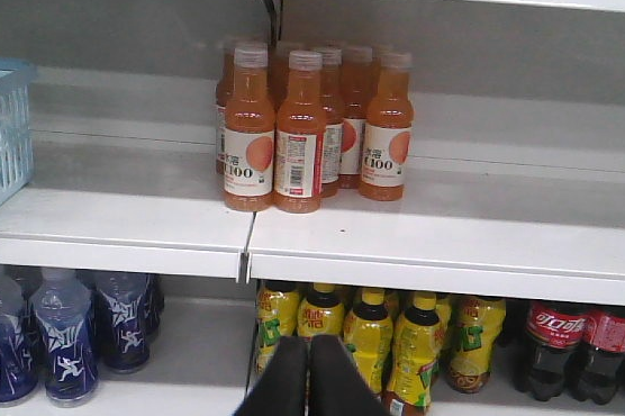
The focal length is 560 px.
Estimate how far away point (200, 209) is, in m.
0.714
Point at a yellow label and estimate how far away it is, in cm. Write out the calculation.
Location: (416, 344)
Edges: (394, 357), (434, 365)
Apparent size = √((434 − 394)² + (365 − 357)²) = 41 px
Real size ≈ 5.4 cm
Distance from the camera = focal length × real size / apparent size = 560 × 5.4 / 41 = 73.8 cm
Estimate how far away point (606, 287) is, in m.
0.626
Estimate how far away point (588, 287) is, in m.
0.627
